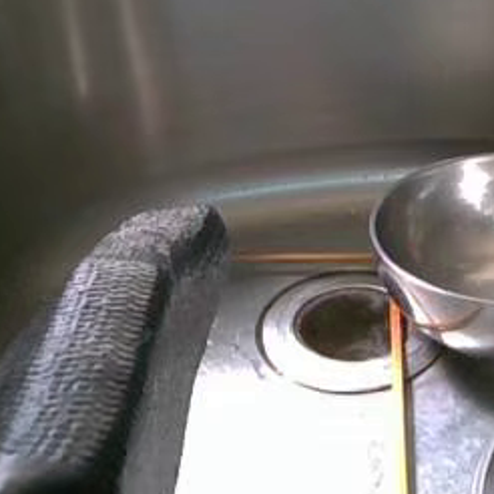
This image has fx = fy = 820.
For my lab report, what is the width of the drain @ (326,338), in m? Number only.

0.070

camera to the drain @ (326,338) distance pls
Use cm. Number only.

45.3

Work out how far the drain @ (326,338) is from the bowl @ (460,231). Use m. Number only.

0.096

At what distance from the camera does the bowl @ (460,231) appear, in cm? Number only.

46.2

